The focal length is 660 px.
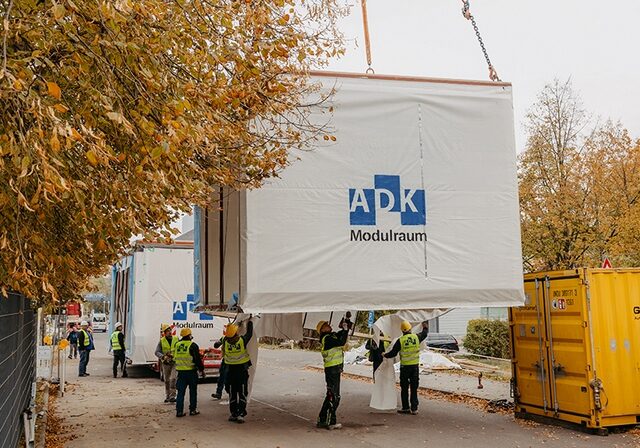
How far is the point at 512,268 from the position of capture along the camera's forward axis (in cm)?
1090

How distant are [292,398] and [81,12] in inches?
528

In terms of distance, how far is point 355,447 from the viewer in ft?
34.2

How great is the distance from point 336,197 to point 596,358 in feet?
16.3

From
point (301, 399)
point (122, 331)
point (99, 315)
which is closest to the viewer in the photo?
point (301, 399)

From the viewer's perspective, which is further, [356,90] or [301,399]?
[301,399]

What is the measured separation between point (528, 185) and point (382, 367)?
45.0 feet

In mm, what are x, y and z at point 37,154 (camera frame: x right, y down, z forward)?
(-1728, -425, 4043)

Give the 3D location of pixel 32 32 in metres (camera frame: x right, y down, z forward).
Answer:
(-2.00, -1.33, 4.60)

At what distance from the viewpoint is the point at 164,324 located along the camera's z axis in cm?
1684

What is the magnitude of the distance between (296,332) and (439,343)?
16.2m

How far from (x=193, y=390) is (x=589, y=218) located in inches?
630

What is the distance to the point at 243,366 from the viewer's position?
13.0 meters

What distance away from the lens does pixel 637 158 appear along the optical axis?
958 inches

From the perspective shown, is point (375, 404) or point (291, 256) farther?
point (375, 404)

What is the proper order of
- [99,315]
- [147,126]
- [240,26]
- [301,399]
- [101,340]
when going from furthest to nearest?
[99,315]
[101,340]
[301,399]
[240,26]
[147,126]

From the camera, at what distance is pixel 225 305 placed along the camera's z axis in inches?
471

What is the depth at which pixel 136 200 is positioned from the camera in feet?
18.1

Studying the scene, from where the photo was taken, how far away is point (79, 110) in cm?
522

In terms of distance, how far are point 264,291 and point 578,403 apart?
18.2 feet

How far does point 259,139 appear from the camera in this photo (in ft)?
31.1

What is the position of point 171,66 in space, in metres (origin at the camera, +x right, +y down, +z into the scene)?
(-1.34, -1.43, 5.98)

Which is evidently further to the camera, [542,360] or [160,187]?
[542,360]
